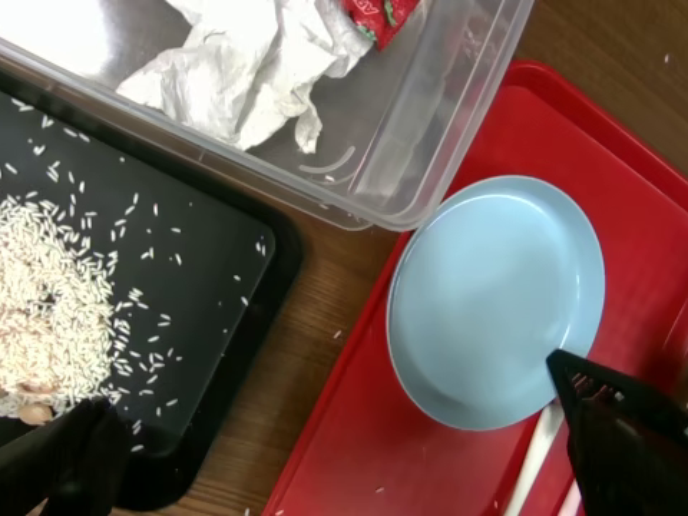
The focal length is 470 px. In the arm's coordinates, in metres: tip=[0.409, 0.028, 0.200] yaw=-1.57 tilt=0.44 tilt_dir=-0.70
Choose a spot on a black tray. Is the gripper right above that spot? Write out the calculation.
Black tray: pixel (237, 241)
Where the gripper would land: (249, 272)
Gap right in the image ≈ -0.008 m
Gap up in the image ≈ 0.020 m
Image right, in the arm's axes = (cos(yaw), sin(yaw)) = (cos(-1.57), sin(-1.57)) = (0.001, -1.000)
Image up, in the arm's axes = (-sin(yaw), cos(yaw)) = (1.000, 0.001)
Move = gap right × image right + gap up × image up = -0.008 × (0.001, -1.000) + 0.020 × (1.000, 0.001) = (0.020, 0.008) m
New position = tip + move = (0.409, 0.028) + (0.020, 0.008) = (0.429, 0.036) m
Length of the move = √(0.020² + 0.008²) = 0.022 m
Lined up (within 0.02 m)? 0.022 ≥ 0.02, so no
